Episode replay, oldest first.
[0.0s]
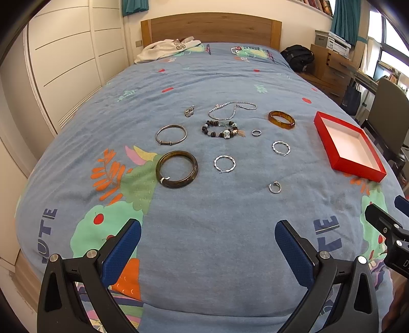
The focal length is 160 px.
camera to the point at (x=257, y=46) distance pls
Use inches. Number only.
43.2
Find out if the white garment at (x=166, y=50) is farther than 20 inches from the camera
yes
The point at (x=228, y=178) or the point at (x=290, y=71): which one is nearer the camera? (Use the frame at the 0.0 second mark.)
point at (x=228, y=178)
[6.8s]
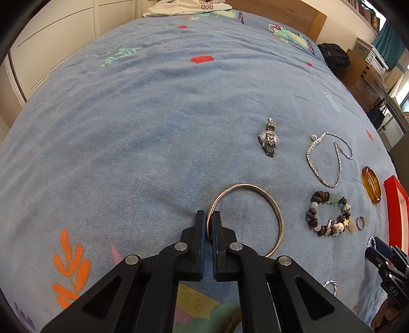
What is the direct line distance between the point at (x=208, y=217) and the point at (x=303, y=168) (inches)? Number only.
4.8
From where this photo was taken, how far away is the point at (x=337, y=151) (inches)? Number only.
7.1
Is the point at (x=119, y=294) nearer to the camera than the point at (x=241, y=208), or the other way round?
point at (x=119, y=294)
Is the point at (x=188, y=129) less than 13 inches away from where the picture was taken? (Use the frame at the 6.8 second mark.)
yes
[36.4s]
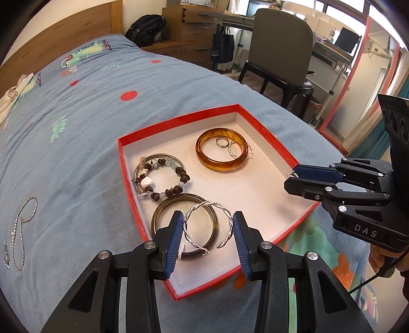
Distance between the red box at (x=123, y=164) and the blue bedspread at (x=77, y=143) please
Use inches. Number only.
6.1
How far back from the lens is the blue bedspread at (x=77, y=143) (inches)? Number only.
8.5
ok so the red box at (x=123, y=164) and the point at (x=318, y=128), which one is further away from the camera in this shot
point at (x=318, y=128)
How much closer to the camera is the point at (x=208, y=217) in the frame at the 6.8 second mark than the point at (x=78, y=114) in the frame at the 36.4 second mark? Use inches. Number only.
5.9
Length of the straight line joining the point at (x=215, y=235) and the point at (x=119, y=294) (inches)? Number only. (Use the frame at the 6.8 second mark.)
2.5
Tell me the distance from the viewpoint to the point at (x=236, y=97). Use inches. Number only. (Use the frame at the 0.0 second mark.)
17.6
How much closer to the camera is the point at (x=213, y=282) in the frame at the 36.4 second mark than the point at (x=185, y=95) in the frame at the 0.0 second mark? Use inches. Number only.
13.7
